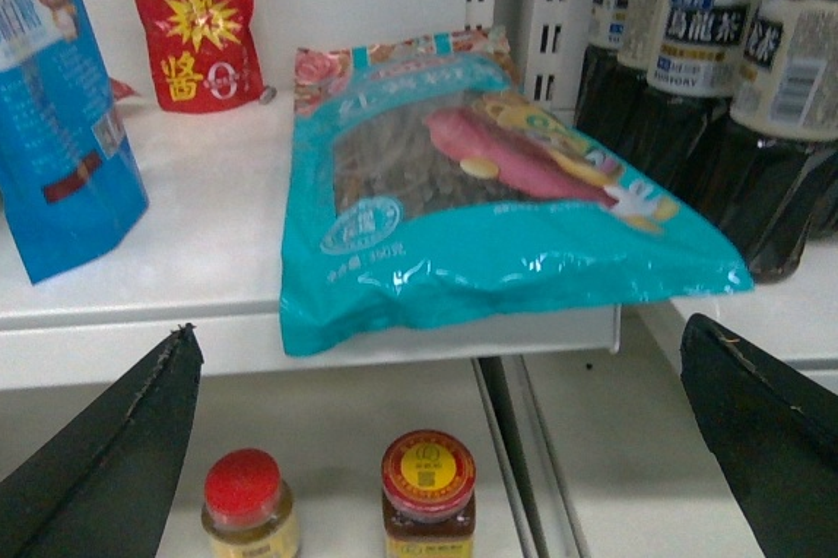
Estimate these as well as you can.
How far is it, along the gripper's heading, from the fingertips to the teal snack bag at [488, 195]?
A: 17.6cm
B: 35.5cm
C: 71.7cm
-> A
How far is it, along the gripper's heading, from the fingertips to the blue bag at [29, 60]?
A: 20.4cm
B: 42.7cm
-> A
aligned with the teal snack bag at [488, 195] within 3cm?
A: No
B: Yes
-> A
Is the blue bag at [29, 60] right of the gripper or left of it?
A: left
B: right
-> A
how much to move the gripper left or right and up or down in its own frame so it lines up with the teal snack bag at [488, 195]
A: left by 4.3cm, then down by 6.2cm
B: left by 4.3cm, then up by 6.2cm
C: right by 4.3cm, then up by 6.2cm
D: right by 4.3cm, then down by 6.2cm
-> D
